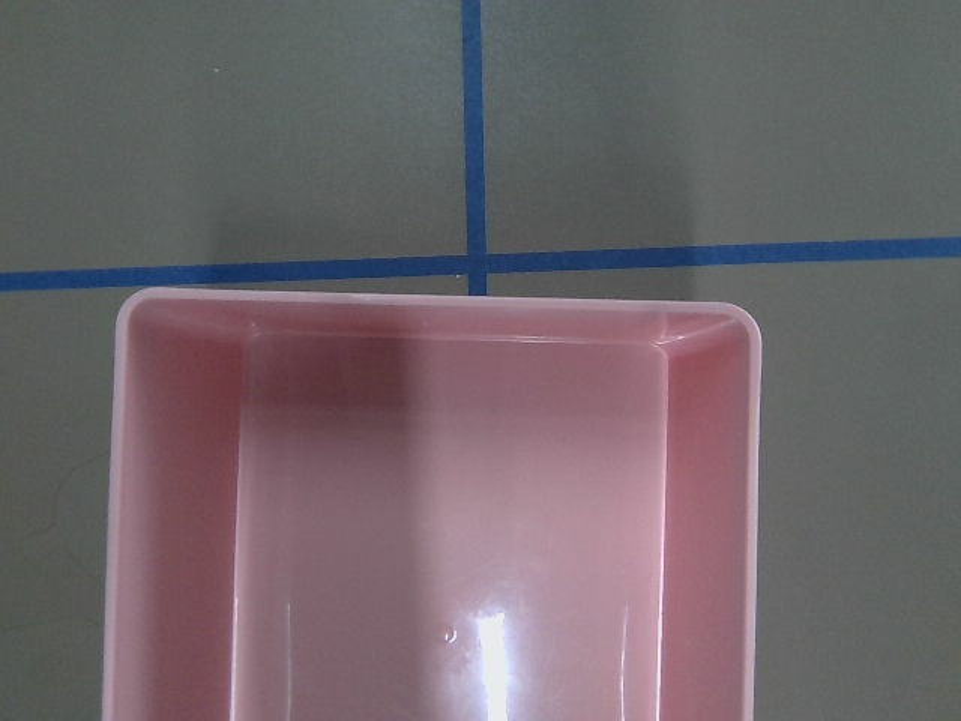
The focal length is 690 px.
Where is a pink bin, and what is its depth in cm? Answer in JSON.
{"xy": [395, 506], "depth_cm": 36.3}
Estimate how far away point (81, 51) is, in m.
0.377
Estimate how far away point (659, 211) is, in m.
0.362
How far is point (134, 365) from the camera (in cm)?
27.6
